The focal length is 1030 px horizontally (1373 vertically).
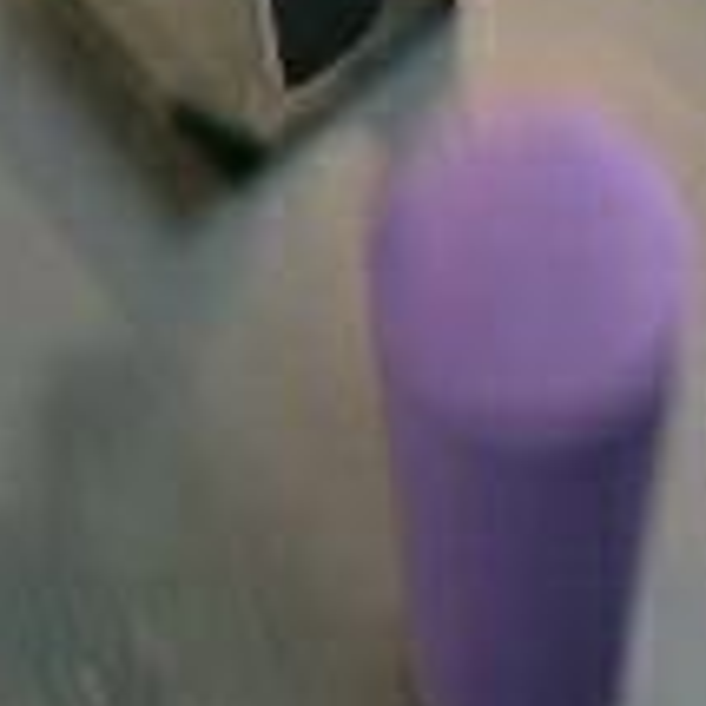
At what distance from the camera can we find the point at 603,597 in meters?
0.173

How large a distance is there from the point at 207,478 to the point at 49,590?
0.042m

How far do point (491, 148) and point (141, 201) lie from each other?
0.560 feet

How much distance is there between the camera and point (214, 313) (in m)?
0.289

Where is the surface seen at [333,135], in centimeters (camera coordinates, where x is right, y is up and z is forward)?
(-0.5, 4.9, 31.7)

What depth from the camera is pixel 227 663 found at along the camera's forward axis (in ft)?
0.785

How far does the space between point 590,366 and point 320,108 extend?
0.624ft

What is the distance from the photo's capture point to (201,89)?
307mm

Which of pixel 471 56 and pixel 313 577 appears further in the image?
pixel 471 56

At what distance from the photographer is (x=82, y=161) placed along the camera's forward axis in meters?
0.324

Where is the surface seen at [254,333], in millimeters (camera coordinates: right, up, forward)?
(-26, 4, 284)

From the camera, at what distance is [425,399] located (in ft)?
0.478

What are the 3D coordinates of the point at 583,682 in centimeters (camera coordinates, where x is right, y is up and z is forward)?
(4.4, -4.7, 19.2)

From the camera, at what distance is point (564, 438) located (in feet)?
0.458

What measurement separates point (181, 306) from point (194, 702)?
9.0 centimetres

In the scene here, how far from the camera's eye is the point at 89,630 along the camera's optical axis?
0.247 metres

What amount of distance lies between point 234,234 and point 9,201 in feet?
0.229

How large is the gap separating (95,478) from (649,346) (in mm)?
166

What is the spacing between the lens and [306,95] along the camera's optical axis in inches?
12.56
